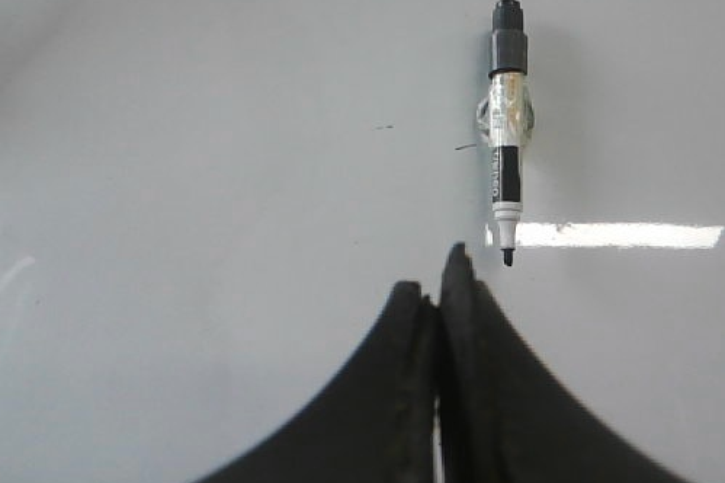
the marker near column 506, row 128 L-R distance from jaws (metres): 0.035 to the right
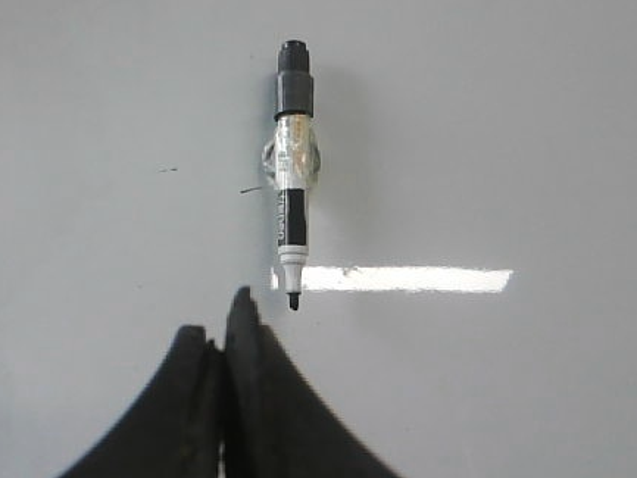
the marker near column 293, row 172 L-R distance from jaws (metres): 0.035 to the right
